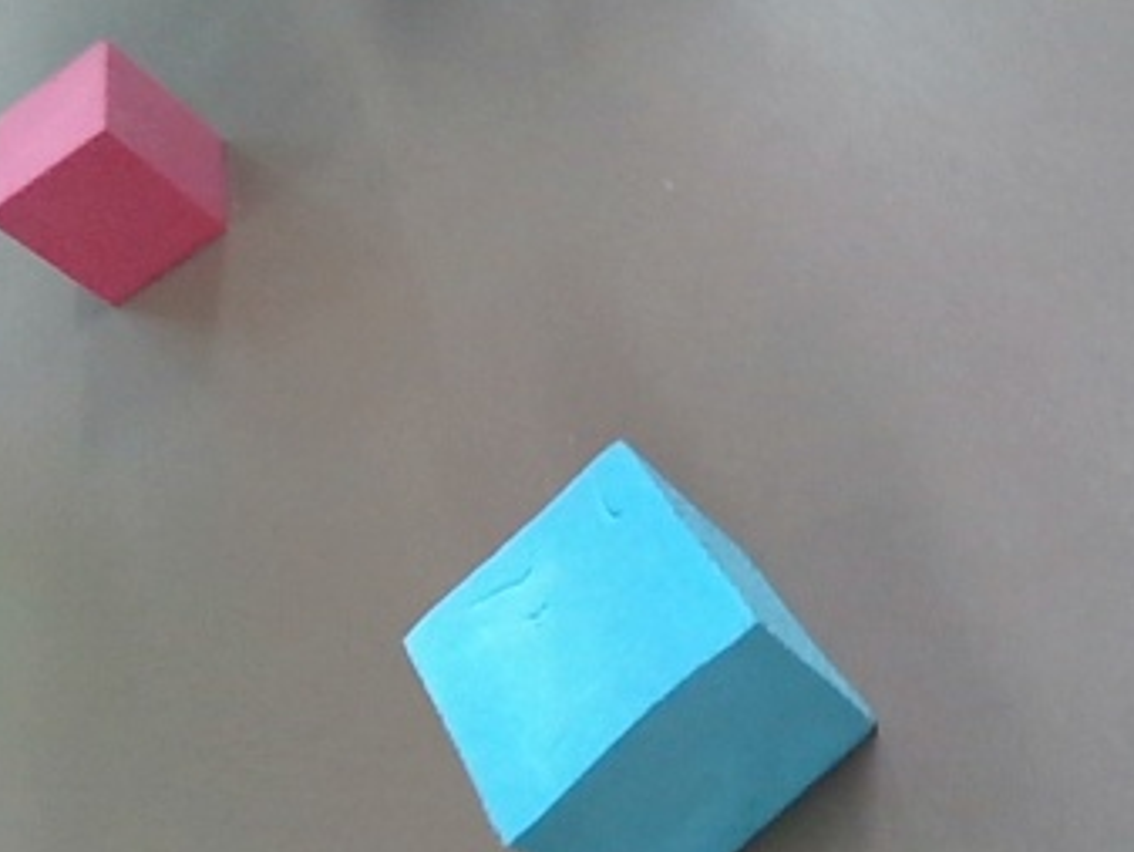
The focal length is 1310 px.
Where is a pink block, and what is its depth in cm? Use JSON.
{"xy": [105, 176], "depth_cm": 46.8}
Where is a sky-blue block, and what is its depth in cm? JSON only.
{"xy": [637, 702], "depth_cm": 23.9}
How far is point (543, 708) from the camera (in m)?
0.248
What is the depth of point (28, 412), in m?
0.505
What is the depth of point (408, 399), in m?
0.405
